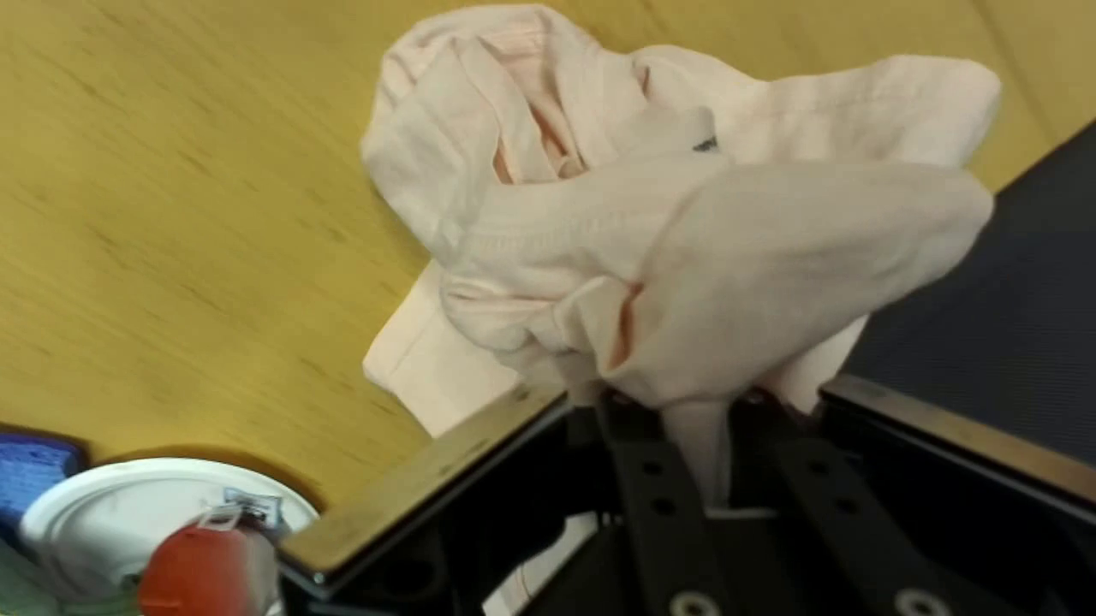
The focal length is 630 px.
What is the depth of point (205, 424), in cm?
36.3
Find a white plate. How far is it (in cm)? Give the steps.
Pixel: (97, 524)
Edge pixels: (36, 555), (264, 475)
Span in the image = sqrt((264 - 36)**2 + (555 - 475)**2) = 242 px
Real span ~ 14.1 cm
Depth = focal length * real span / span in the image = 630 * 14.1 / 242 = 36.7 cm
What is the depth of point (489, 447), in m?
0.11
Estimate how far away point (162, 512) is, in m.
0.39
